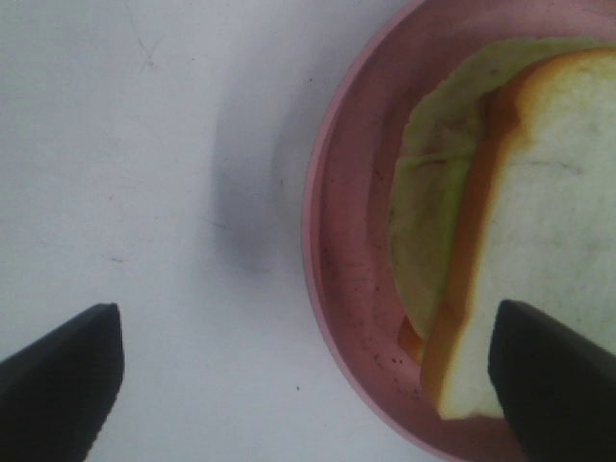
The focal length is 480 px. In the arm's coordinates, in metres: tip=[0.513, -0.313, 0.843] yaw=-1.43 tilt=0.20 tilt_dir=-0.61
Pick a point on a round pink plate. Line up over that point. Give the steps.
Round pink plate: at (433, 34)
Where the gripper would land: (273, 237)
Offset right in the image: about 0.061 m
Offset up in the image: about 0.084 m
Image right, in the arm's axes = (cos(yaw), sin(yaw)) = (cos(-1.43), sin(-1.43)) = (0.140, -0.990)
Image up, in the arm's axes = (-sin(yaw), cos(yaw)) = (0.990, 0.140)
Move = offset right * image right + offset up * image up = 0.061 * (0.140, -0.990) + 0.084 * (0.990, 0.140) = (0.092, -0.049) m
New position = tip + move = (0.513, -0.313) + (0.092, -0.049) = (0.605, -0.362) m
Length of the move = sqrt(0.092^2 + (-0.049)^2) = 0.104 m
Lined up before the move (within 0.02 m)? 0.104 >= 0.02, so no
